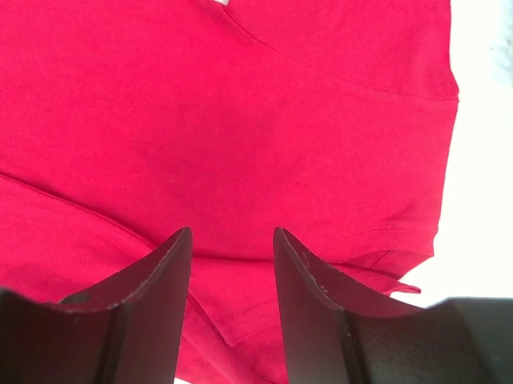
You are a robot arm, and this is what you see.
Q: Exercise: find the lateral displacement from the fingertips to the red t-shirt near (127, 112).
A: 9.2 cm to the left
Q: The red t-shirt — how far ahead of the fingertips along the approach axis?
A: roughly 16.9 cm
